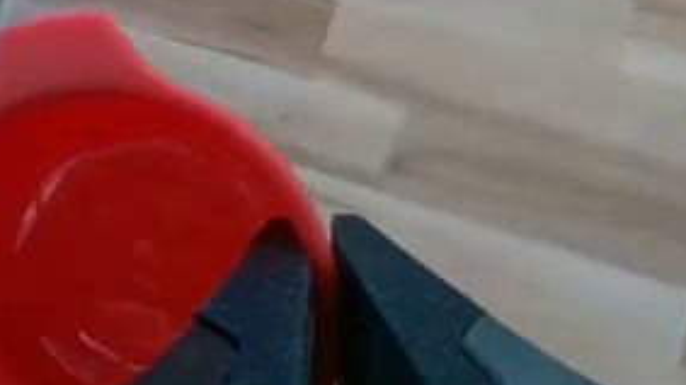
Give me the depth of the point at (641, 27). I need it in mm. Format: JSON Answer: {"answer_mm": 380}
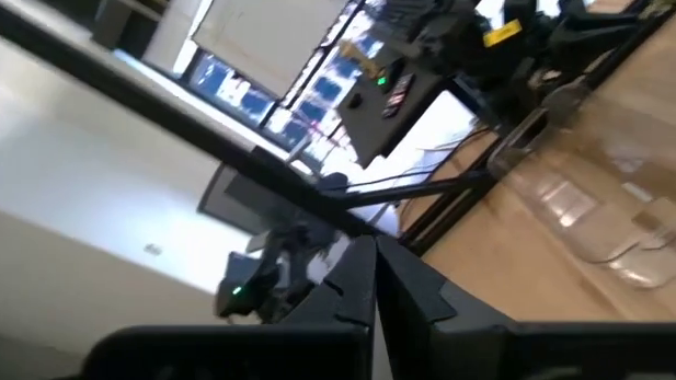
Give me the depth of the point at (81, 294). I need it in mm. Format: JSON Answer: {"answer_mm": 2506}
